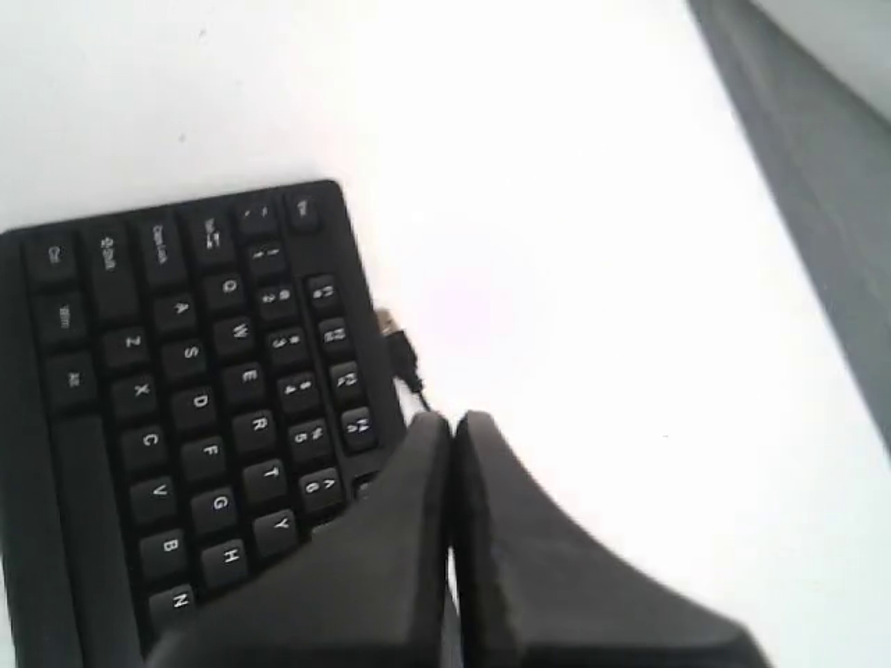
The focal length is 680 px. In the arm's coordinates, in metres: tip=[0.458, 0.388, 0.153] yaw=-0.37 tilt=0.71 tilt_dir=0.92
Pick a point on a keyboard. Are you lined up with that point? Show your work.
Keyboard: at (199, 407)
Going straight down, the gripper lands at: (340, 517)
Error right in the picture ≈ -0.058 m
Error up in the picture ≈ 0.038 m
Picture right, in the arm's axes = (cos(yaw), sin(yaw)) = (cos(-0.37), sin(-0.37)) = (0.932, -0.362)
Picture up, in the arm's axes = (-sin(yaw), cos(yaw)) = (0.362, 0.932)
Move = error right × picture right + error up × picture up = -0.058 × (0.932, -0.362) + 0.038 × (0.362, 0.932) = (-0.040, 0.056) m
Target = tip + move = (0.458, 0.388) + (-0.040, 0.056) = (0.418, 0.444) m
Length of the move = √((-0.040)² + 0.056²) = 0.069 m
Lined up (within 0.02 m)? 0.069 ≥ 0.02, so no
